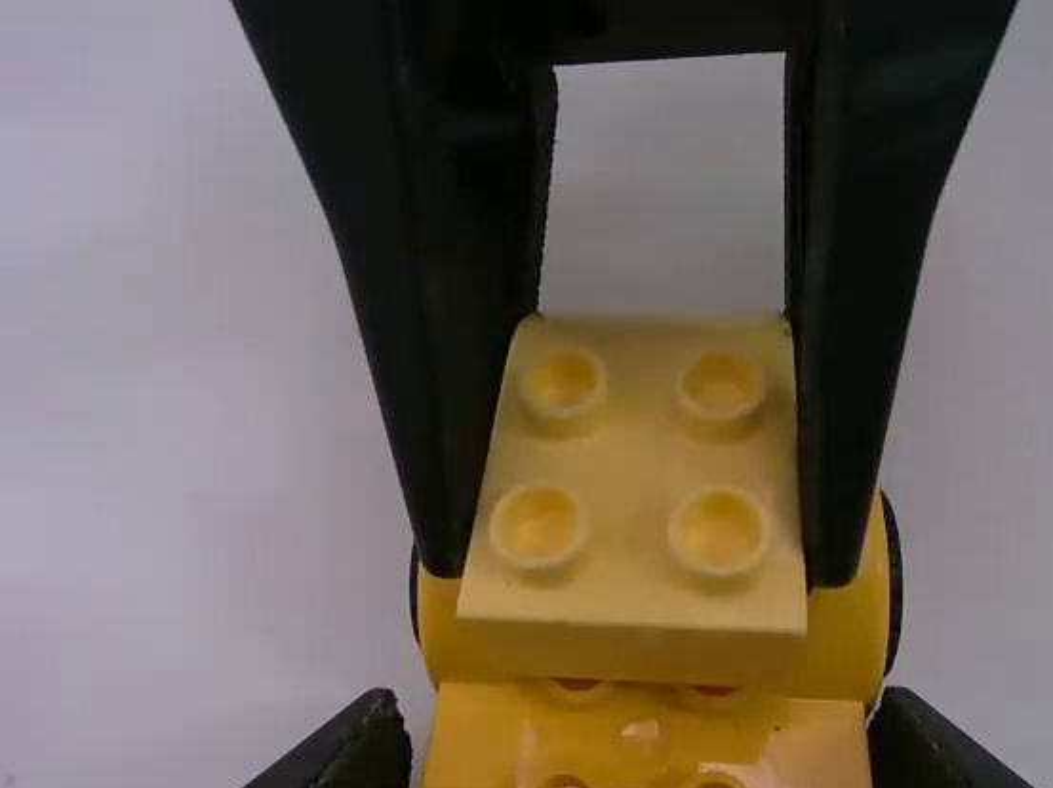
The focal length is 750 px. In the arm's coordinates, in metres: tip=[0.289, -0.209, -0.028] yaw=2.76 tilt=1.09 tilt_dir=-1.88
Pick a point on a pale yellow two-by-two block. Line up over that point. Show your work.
Pale yellow two-by-two block: pixel (631, 448)
Spot straight below the gripper: (629, 733)
Offset right in the image ~ 0.006 m
Offset up in the image ~ 0.020 m
Image right, in the arm's axes = (cos(yaw), sin(yaw)) = (cos(2.76), sin(2.76)) = (-0.928, 0.372)
Image up, in the arm's axes = (-sin(yaw), cos(yaw)) = (-0.372, -0.928)
Move = offset right * image right + offset up * image up = 0.006 * (-0.928, 0.372) + 0.020 * (-0.372, -0.928) = (-0.013, -0.016) m
Goal = tip + move = (0.289, -0.209) + (-0.013, -0.016) = (0.276, -0.225) m
Length of the move = sqrt((-0.013)**2 + (-0.016)**2) = 0.021 m
Lined up to begin with (within 0.02 m)? 0.021 >= 0.02, so no
